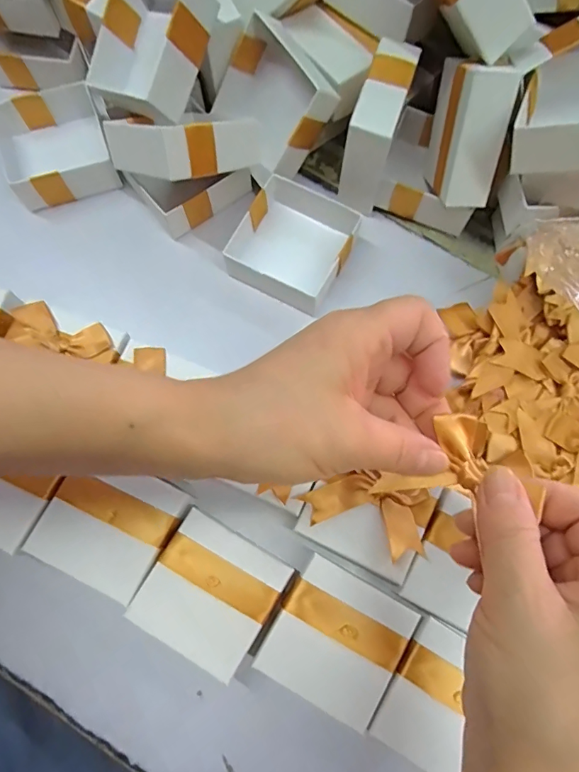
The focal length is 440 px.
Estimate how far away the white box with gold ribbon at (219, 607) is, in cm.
26.3
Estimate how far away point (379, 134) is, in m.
0.29
